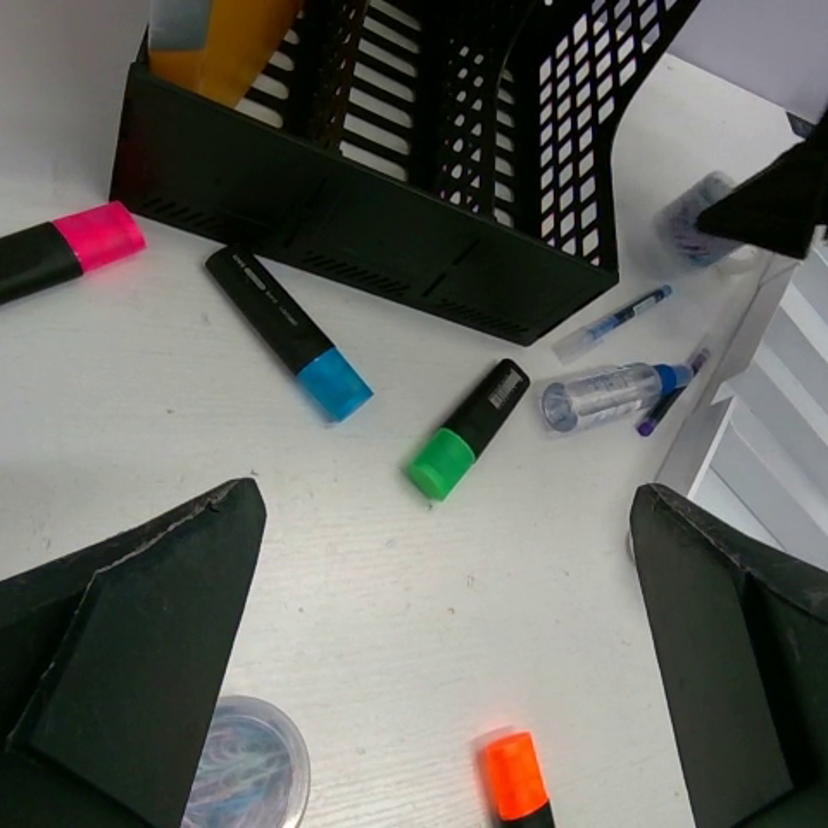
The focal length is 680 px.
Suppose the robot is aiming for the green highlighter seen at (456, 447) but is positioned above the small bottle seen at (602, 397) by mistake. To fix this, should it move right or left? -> Left
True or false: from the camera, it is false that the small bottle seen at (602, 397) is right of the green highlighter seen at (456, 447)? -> False
